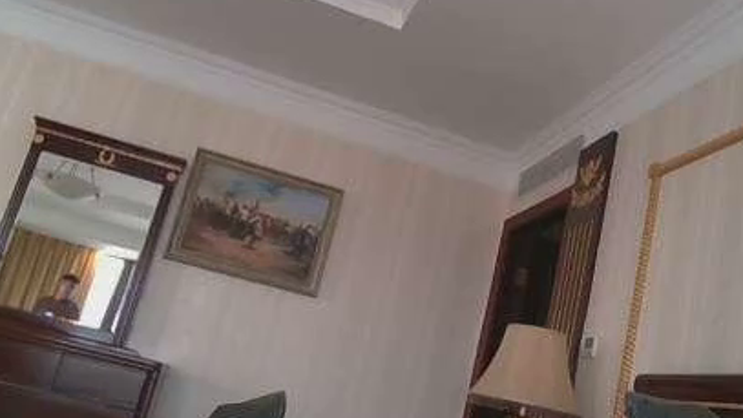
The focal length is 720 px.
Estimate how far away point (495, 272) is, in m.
3.984
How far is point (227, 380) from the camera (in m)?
3.584
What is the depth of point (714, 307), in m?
2.124
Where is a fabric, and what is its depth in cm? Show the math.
Pixel: (35, 263)
Edge pixels: (37, 302), (56, 237)
Apparent size = √((56 − 37)² + (302 − 237)²) = 68 px
Real size ≈ 32.0 cm
Depth = focal length × real size ÷ apparent size = 720 × 32.0 ÷ 68 = 338.8 cm
